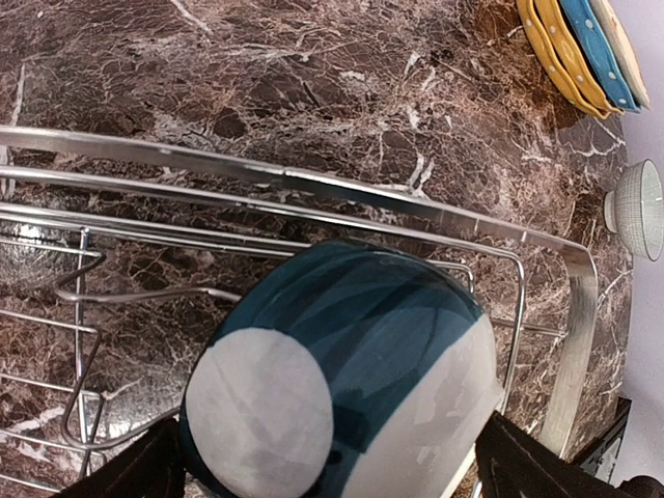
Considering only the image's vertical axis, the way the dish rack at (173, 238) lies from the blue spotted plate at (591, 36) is down.
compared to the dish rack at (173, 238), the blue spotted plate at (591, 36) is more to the right in this shot.
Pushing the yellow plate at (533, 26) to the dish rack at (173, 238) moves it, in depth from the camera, closer
